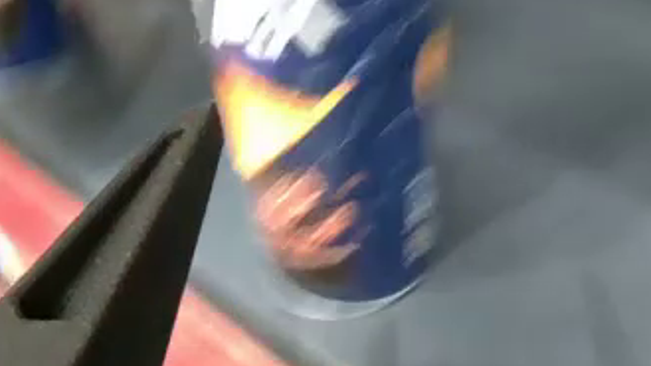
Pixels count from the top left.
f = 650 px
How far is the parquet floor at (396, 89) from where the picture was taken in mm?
I can't tell, because I don't see any parquet floor.
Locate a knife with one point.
This image doesn't seem to have a knife in it.
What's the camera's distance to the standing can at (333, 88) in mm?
177 mm.
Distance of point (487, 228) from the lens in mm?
271 mm.
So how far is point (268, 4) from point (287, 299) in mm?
129 mm.
